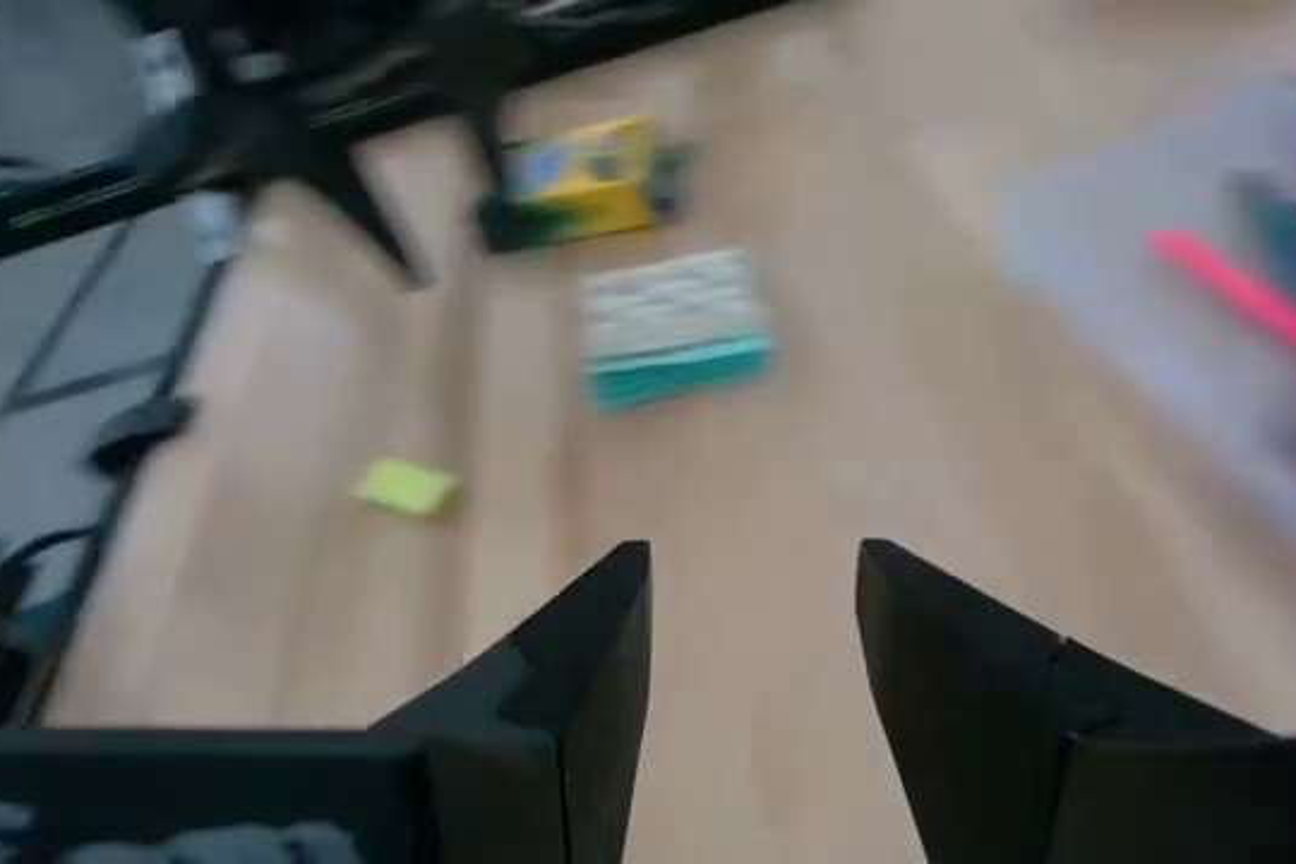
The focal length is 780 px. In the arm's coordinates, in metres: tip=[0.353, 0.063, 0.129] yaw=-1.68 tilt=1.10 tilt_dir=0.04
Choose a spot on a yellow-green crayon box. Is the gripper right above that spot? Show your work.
Yellow-green crayon box: at (586, 169)
Spot straight below the gripper: (861, 832)
Error right in the picture ≈ -0.093 m
Error up in the picture ≈ 0.321 m
Picture right, in the arm's axes = (cos(yaw), sin(yaw)) = (cos(-1.68), sin(-1.68)) = (-0.109, -0.994)
Picture up, in the arm's axes = (-sin(yaw), cos(yaw)) = (0.994, -0.109)
Move = error right × picture right + error up × picture up = -0.093 × (-0.109, -0.994) + 0.321 × (0.994, -0.109) = (0.329, 0.057) m
Goal = tip + move = (0.353, 0.063) + (0.329, 0.057) = (0.682, 0.120) m
Length of the move = √(0.329² + 0.057²) = 0.334 m
Lined up (within 0.02 m)? 0.334 ≥ 0.02, so no
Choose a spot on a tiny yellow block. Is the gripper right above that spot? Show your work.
Tiny yellow block: at (404, 488)
Spot straight below the gripper: (861, 832)
Error right in the picture ≈ -0.168 m
Error up in the picture ≈ 0.141 m
Picture right, in the arm's axes = (cos(yaw), sin(yaw)) = (cos(-1.68), sin(-1.68)) = (-0.109, -0.994)
Picture up, in the arm's axes = (-sin(yaw), cos(yaw)) = (0.994, -0.109)
Move = error right × picture right + error up × picture up = -0.168 × (-0.109, -0.994) + 0.141 × (0.994, -0.109) = (0.158, 0.152) m
Goal = tip + move = (0.353, 0.063) + (0.158, 0.152) = (0.511, 0.215) m
Length of the move = √(0.158² + 0.152²) = 0.219 m
Lined up (within 0.02 m)? 0.219 ≥ 0.02, so no
